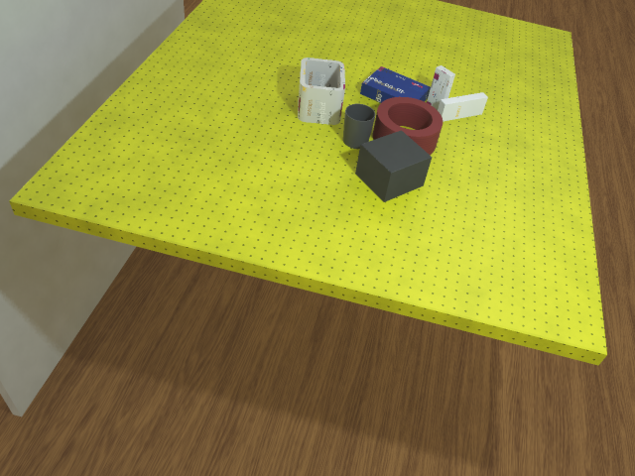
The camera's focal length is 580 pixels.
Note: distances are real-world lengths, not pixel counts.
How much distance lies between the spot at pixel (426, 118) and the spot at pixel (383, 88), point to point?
roughly 114mm
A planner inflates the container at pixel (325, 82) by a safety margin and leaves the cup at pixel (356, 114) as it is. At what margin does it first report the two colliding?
roughly 28mm
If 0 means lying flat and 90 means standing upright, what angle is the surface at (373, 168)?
roughly 90°
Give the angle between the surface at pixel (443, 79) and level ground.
roughly 90°
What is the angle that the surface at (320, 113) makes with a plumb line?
roughly 0°
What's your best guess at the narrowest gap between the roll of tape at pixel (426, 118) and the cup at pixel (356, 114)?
roughly 8mm
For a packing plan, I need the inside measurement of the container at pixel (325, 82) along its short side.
roughly 60mm
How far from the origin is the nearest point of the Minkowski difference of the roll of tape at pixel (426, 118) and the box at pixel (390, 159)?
roughly 7mm
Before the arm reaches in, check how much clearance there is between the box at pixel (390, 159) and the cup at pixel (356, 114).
roughly 45mm
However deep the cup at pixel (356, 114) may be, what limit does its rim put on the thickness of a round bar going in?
roughly 46mm
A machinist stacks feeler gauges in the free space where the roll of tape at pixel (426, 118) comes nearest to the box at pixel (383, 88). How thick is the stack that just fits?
roughly 16mm
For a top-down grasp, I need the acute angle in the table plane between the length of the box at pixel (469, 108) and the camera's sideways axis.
roughly 24°
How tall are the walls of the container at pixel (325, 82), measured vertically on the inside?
roughly 61mm
